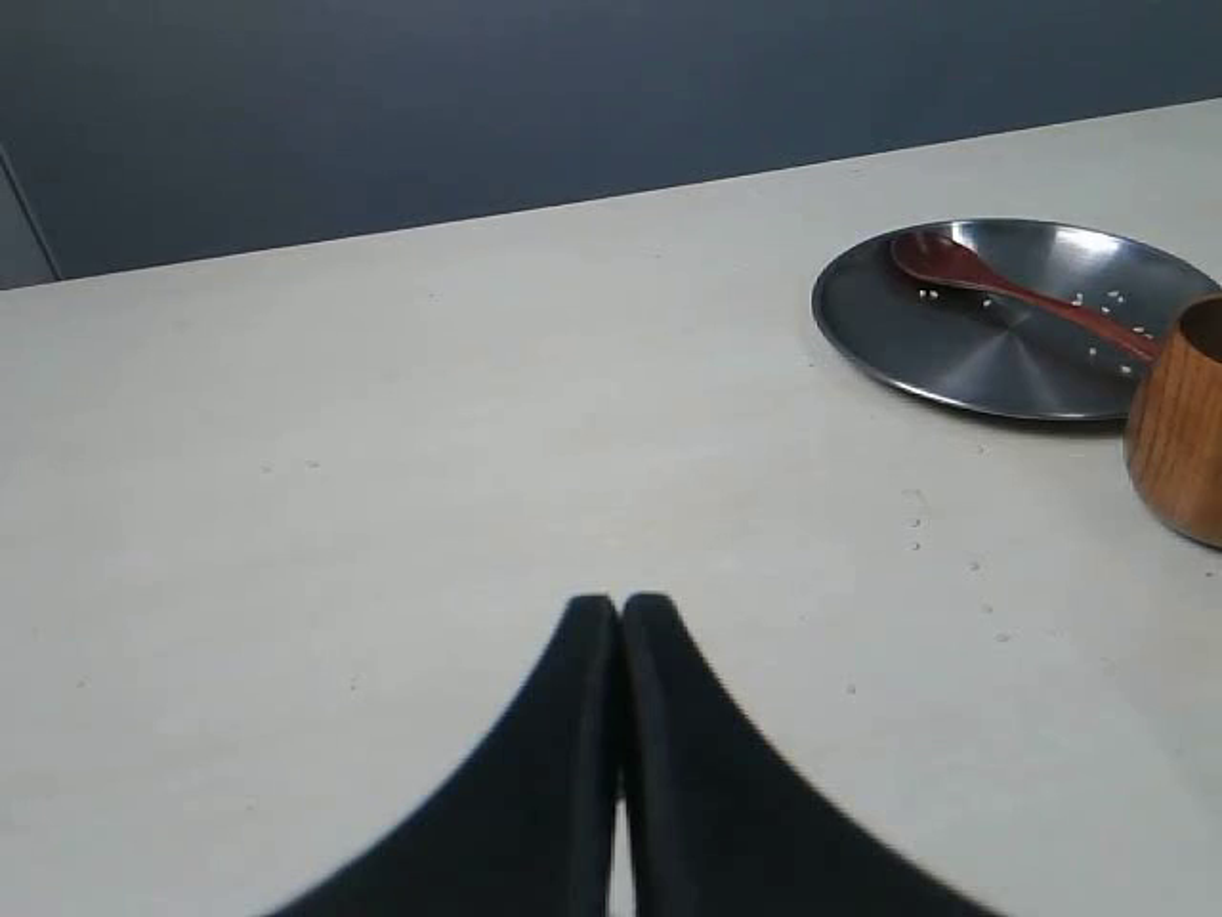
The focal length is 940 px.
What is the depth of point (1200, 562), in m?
0.35
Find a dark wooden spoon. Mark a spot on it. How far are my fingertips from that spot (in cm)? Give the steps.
Where the fingertips would meet: pixel (621, 666), depth ≈ 12.0 cm
Dark wooden spoon: pixel (936, 258), depth ≈ 53.6 cm
Forward = object depth - fingertip depth = 53.6 - 12.0 = 41.6 cm
Right of the fingertips ≈ 18.4 cm
Down from the fingertips ≈ -12.1 cm
Distance = √(forward² + right² + down²) = √(41.6² + 18.4² + (-12.1)²) = 47.1 cm
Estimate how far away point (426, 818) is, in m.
0.07
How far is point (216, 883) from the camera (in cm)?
27.7
